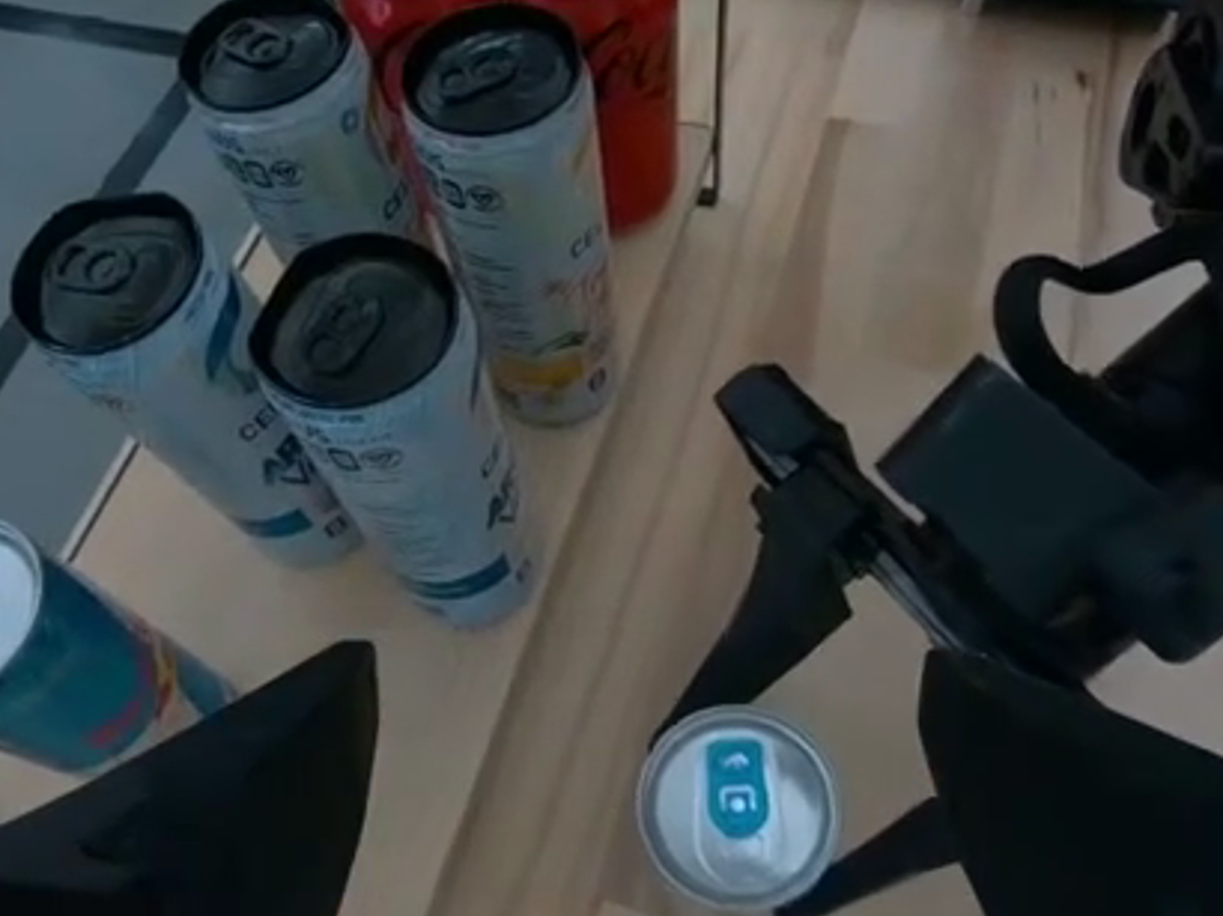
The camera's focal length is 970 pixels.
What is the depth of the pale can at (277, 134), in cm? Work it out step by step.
Real size ≈ 5.2 cm
Edge pixels: (215, 157), (373, 101)
Size in the image = √((373 − 215)² + (157 − 101)²) = 168 px
Distance from the camera = focal length × real size ÷ size in the image = 970 × 5.2 ÷ 168 = 30.0 cm
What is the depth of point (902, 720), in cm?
38.3
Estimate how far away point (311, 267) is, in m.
0.252
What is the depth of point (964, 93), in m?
0.529
